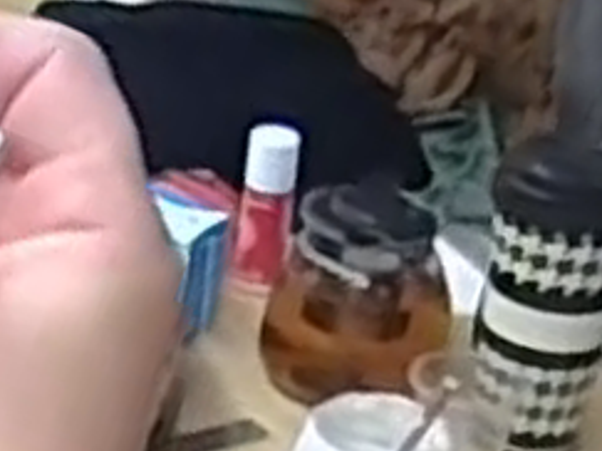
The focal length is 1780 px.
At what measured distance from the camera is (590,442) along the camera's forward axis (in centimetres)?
110.1

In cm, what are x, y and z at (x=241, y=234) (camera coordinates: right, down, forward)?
(-4.3, 0.6, 128.9)

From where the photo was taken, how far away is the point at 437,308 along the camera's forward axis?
1.19 meters

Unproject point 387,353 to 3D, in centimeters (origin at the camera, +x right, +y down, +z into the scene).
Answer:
(5.7, 8.4, 117.9)

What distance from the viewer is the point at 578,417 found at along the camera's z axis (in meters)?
1.10

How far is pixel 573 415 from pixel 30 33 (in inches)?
32.57

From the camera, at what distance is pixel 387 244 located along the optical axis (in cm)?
112.4

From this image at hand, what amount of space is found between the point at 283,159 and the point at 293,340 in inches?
6.49

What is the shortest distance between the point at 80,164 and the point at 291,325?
87.4cm

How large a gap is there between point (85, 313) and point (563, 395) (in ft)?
2.76

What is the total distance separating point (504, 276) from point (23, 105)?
0.79 meters

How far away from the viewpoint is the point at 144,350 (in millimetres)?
288

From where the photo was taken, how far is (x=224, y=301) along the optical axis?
49.48 inches

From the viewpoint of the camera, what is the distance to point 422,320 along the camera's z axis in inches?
46.54

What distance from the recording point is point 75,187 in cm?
29.8

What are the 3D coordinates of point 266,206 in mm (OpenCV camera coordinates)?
(-25, -13, 1283)

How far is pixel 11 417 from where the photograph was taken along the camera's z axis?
26.6cm

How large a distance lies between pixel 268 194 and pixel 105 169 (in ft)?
3.23
